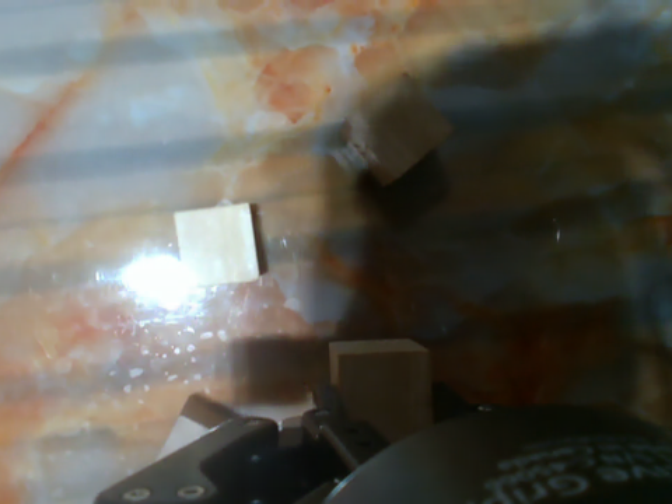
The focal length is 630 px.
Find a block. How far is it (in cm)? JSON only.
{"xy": [216, 230], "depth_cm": 23.9}
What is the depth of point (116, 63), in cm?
26.8
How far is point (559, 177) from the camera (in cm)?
27.5
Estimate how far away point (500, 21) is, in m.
0.275
